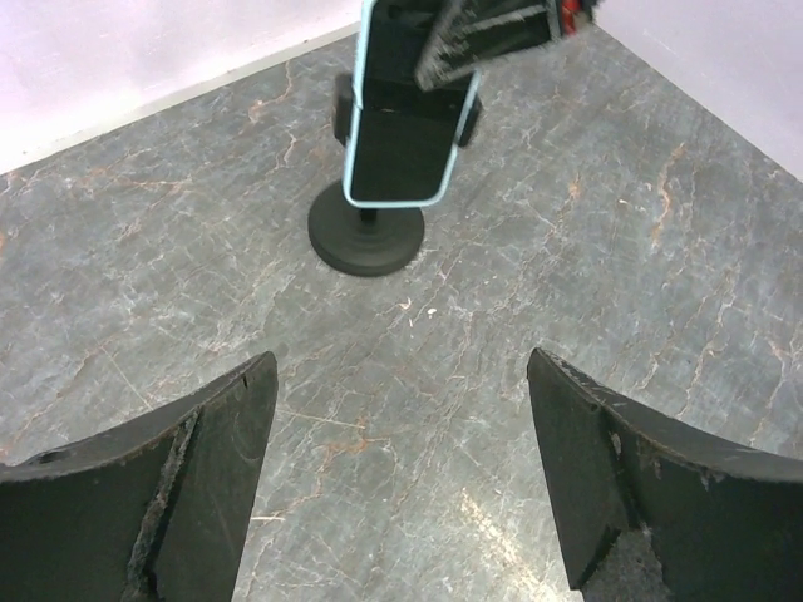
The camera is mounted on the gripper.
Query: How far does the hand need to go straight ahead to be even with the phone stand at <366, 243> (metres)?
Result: roughly 0.252 m
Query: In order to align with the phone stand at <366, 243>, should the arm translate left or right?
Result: left
